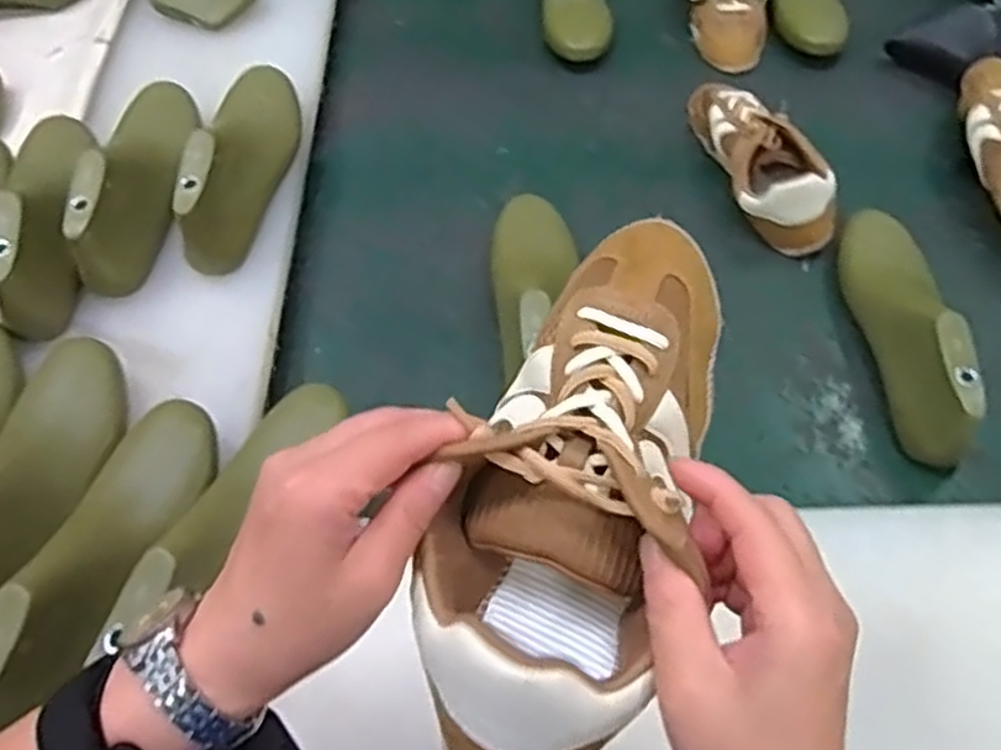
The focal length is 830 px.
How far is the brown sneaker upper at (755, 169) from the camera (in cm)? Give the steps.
Opposite edges: (706, 83), (824, 247)
True span ≈ 20.5 cm
Span in pixels = √((824 − 706)² + (247 − 83)²) = 202 px
Depth = focal length × true span ÷ span in pixels = 830 × 20.5 ÷ 202 = 84.2 cm
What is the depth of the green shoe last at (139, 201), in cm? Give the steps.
Opposite edges: (164, 80), (100, 296)
True span ≈ 20.8 cm
Span in pixels = √((164 − 100)² + (296 − 80)²) = 225 px
Depth = focal length × true span ÷ span in pixels = 830 × 20.8 ÷ 225 = 76.7 cm
